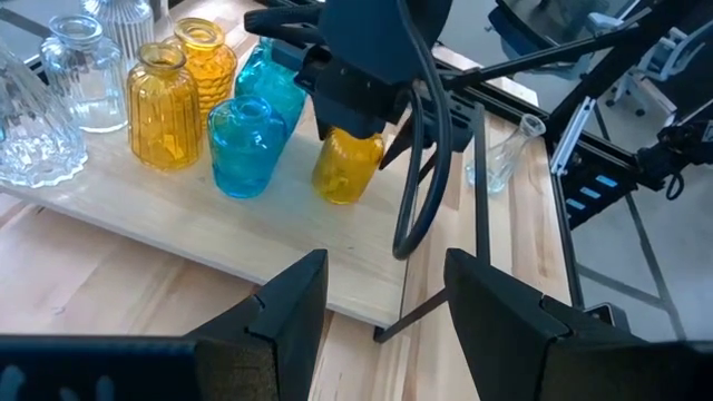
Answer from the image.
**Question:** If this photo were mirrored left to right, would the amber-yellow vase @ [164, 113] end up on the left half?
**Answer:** no

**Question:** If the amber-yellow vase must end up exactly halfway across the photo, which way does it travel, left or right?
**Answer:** right

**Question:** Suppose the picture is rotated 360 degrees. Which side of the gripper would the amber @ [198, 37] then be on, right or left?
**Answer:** left

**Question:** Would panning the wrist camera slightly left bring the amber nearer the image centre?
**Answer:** yes

